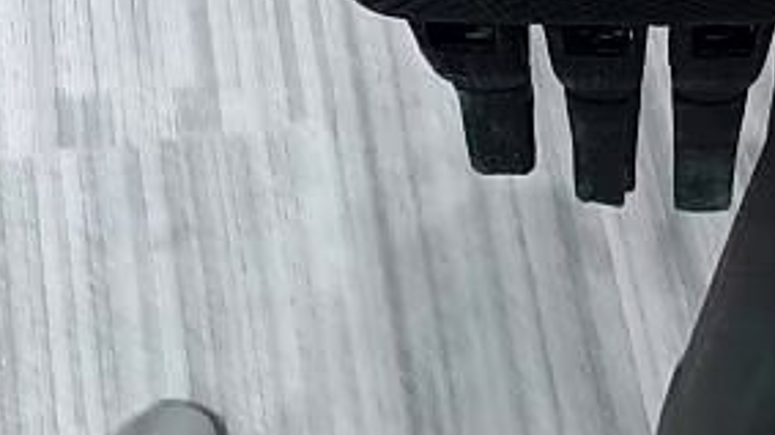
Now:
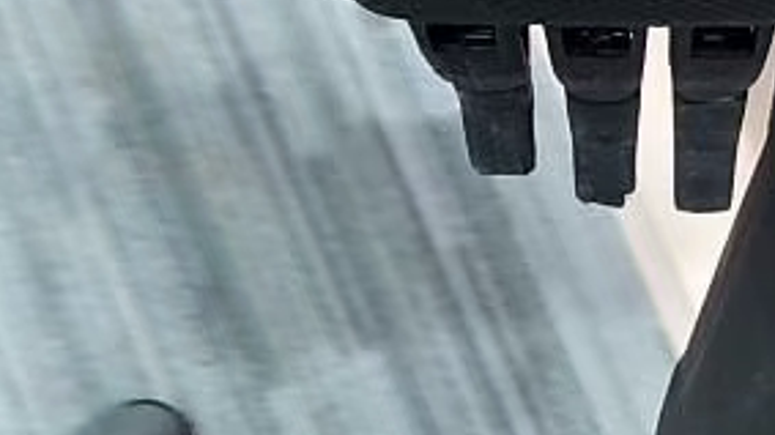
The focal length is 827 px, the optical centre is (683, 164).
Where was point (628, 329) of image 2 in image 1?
out of view
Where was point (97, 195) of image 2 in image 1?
hidden
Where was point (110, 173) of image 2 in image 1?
hidden
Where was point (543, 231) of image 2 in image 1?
out of view
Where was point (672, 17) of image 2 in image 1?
on the gripper
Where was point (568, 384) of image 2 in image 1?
out of view
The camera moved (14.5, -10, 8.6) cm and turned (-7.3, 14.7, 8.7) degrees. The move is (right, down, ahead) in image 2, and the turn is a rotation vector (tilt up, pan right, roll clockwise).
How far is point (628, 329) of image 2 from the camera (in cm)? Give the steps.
Same point in image 1: out of view, so can't triangulate
Depth ≈ 65.1 cm
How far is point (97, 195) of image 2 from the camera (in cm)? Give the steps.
Same point in image 1: hidden, so can't triangulate
Depth ≈ 52.5 cm
